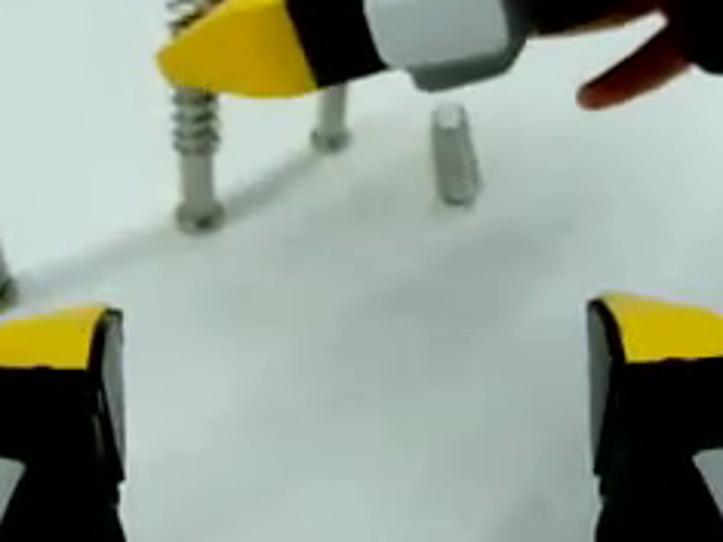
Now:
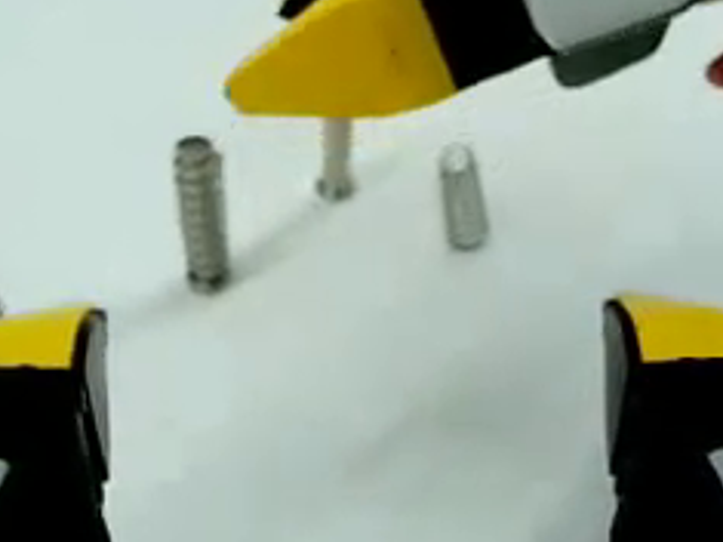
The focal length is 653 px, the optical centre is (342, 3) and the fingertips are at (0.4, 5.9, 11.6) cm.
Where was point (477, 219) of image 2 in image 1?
[469, 174]
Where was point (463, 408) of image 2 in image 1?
[451, 364]
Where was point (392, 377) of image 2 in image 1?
[383, 324]
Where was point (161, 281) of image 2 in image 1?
[153, 219]
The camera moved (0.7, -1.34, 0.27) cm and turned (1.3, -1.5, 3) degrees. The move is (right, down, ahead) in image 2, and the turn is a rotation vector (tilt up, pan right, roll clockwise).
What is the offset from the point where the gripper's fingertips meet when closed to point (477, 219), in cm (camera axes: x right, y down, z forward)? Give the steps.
Same point in image 1: (469, 174)
Lens distortion: too large to triangulate
Depth ~ 23.6 cm
Right of the camera ~ 5.2 cm
Down from the camera ~ 8.2 cm
From the fingertips = (right, down, depth) - fingertips = (5.2, 8.2, 23.6) - (0.4, 5.9, 11.6) = (4.8, 2.3, 12.0) cm
Would closing now pinch that exact spot? no
